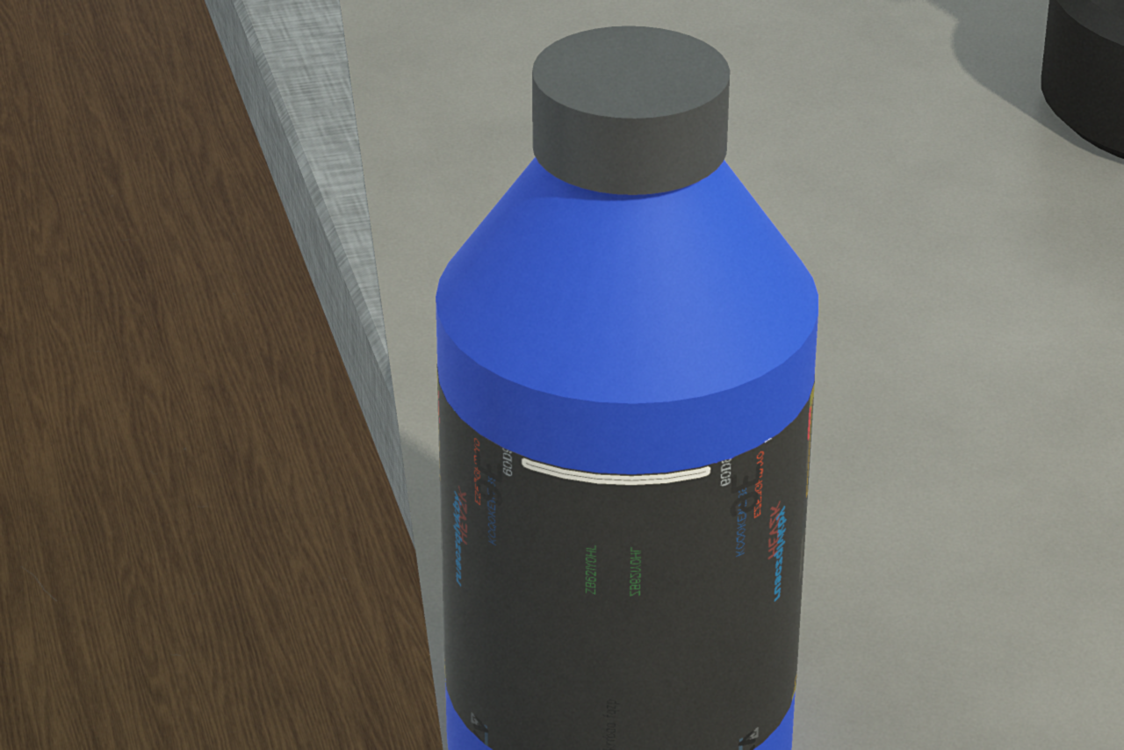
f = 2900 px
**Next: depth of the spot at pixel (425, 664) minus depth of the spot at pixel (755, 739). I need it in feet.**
4.9

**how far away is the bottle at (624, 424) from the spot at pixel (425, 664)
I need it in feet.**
5.1

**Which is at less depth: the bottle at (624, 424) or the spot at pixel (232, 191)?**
bottle at (624, 424)

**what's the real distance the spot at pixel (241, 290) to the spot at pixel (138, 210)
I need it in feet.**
0.5

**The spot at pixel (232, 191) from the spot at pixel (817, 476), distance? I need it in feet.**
6.5

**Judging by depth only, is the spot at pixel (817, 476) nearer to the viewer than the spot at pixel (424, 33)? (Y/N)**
Y.

